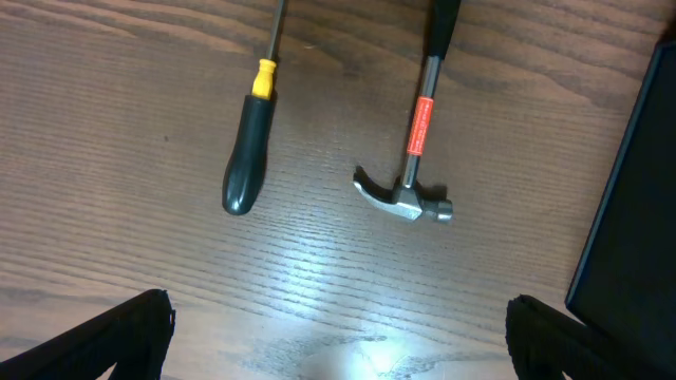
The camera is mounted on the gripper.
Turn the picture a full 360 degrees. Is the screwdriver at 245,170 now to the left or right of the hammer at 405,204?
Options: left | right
left
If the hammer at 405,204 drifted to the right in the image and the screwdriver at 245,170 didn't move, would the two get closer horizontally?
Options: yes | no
no
